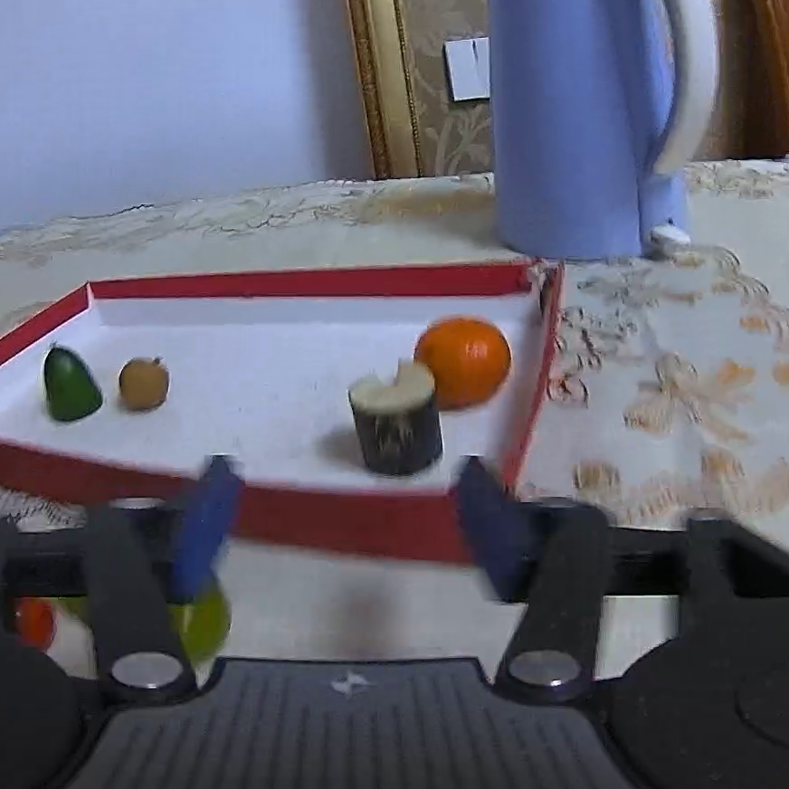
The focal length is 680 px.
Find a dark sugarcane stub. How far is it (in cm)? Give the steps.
Position in the image: (396, 421)
Endpoints: (354, 429), (439, 411)
Apparent size = √((439 - 354)² + (429 - 411)²) = 87 px
Actual size ≈ 3.4 cm
Distance from the camera = focal length · actual size / apparent size = 680 · 3.4 / 87 = 26.6 cm
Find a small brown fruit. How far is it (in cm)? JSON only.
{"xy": [145, 383], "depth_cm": 33.4}
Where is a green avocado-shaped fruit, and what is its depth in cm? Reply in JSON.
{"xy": [72, 384], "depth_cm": 33.7}
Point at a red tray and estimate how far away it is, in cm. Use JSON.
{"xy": [211, 280], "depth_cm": 42.6}
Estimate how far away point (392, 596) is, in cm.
20.5
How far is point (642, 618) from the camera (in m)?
0.16
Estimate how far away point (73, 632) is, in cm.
19.5
